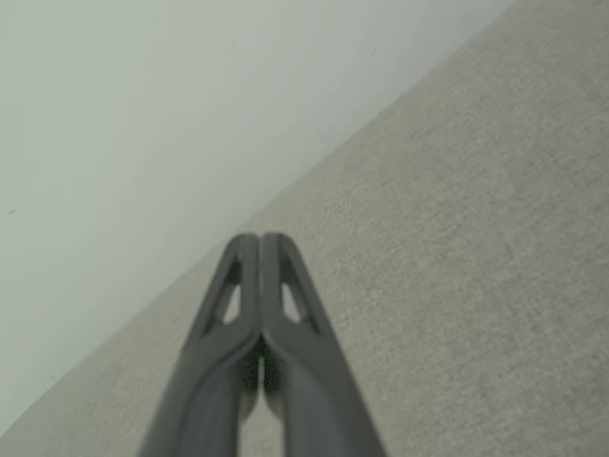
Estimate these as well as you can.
What's the depth of the spot at (87,334) in this frame? I need it in cm.
=> The camera is 86.8 cm from the spot at (87,334).
What distance separates the spot at (513,23) from the spot at (584,93)? I need it in cm.
=> They're about 12.4 cm apart.
For this image, is the camera closer to the spot at (469,339) or not, when compared with the spot at (513,23)?
=> Yep.
For the spot at (517,49) and the spot at (544,146), whose distance to the camera is larger?
=> I'd go with the spot at (517,49).
distance camera the spot at (71,214)
I need it in cm.
=> About 73.9 cm from the camera.
